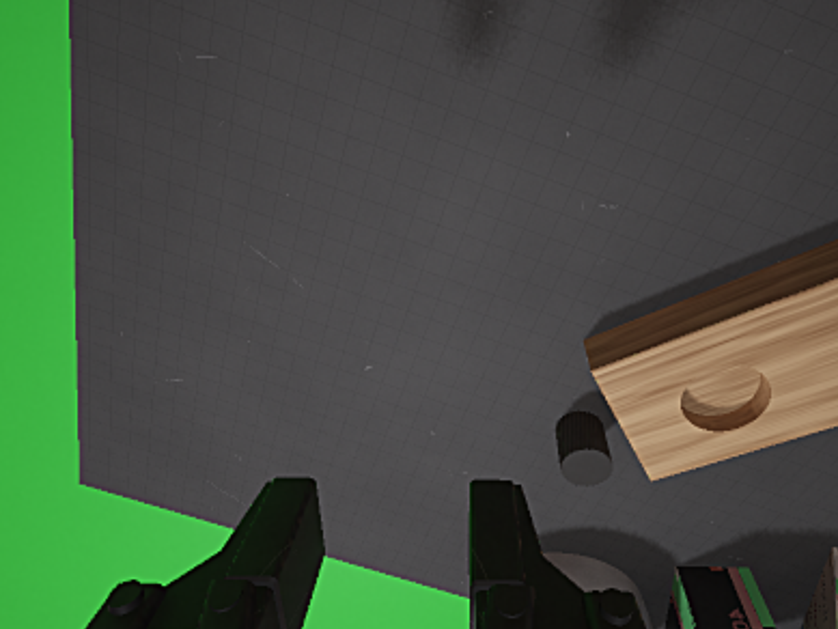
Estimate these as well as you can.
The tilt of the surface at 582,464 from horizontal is 1 degree.
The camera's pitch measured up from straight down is 32 degrees.
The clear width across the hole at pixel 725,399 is 0.034 meters.
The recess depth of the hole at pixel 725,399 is 0.009 meters.
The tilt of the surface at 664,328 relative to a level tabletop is 90 degrees.
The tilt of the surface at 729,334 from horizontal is 1 degree.
